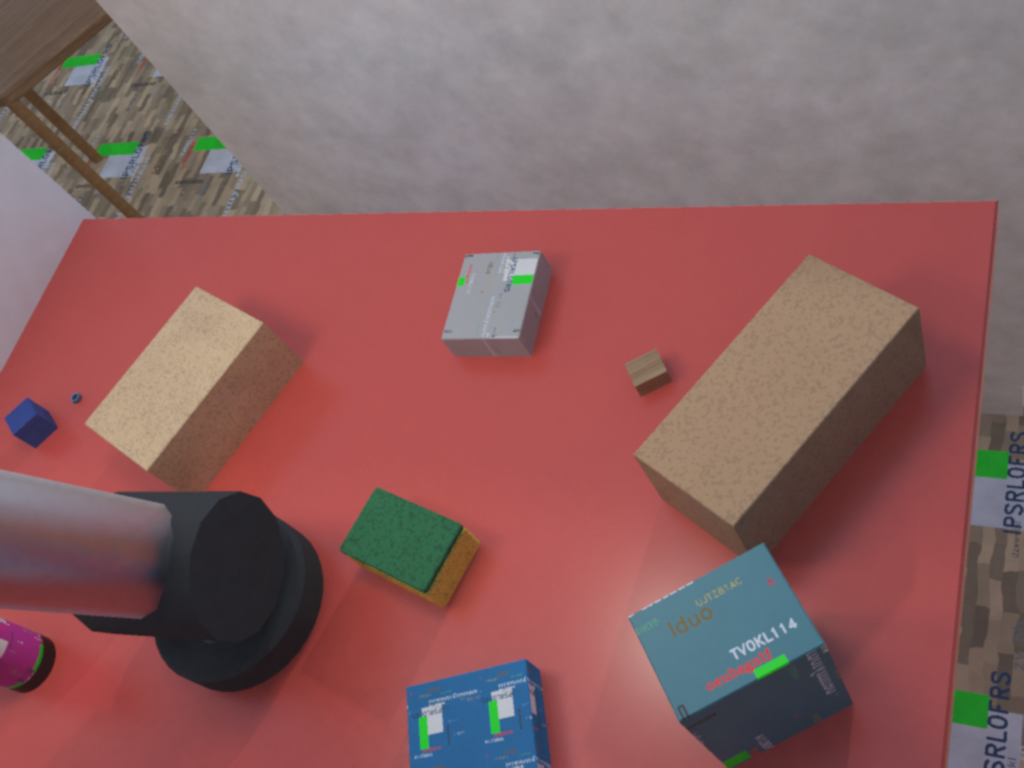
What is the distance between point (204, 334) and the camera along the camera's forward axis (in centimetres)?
91.9

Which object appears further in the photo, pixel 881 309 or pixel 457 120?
pixel 457 120

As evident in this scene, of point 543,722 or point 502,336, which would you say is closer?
point 543,722

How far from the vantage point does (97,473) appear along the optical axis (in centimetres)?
98.1

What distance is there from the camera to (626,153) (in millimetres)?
1204

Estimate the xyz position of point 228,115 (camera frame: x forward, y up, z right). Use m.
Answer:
(1.353, 0.346, -0.365)

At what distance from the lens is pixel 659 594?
71.5 centimetres

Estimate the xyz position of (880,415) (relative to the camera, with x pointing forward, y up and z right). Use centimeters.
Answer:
(71.0, -2.1, 24.9)

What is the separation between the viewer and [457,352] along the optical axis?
879mm

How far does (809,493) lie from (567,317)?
0.851 feet

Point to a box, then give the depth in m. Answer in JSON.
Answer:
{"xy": [740, 658], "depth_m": 0.547}

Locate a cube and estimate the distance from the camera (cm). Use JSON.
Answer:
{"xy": [31, 423], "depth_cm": 101.3}

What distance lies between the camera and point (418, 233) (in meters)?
0.98

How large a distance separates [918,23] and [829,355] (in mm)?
432

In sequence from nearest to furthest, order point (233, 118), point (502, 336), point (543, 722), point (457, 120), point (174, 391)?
point (543, 722)
point (502, 336)
point (174, 391)
point (457, 120)
point (233, 118)

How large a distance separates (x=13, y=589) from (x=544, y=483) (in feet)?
1.20

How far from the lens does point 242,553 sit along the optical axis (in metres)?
0.74

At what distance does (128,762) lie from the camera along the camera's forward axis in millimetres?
810

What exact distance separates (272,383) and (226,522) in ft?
0.73
